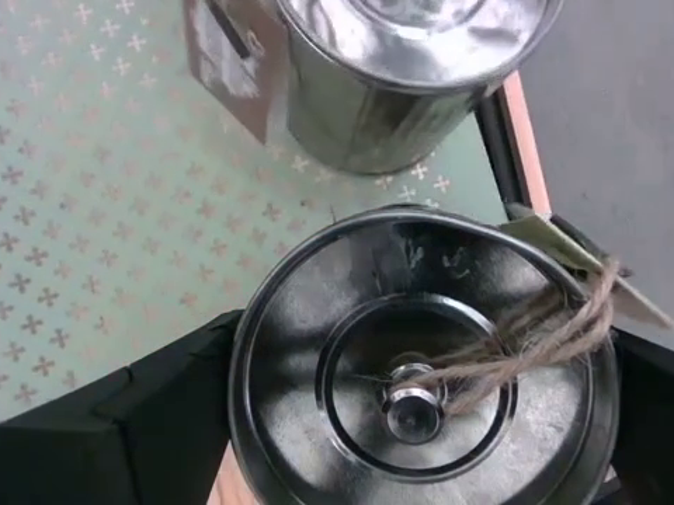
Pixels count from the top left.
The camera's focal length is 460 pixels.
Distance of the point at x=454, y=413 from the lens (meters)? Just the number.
0.086
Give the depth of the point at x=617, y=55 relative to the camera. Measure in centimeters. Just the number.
129.1
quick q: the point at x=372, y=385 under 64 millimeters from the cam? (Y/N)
N
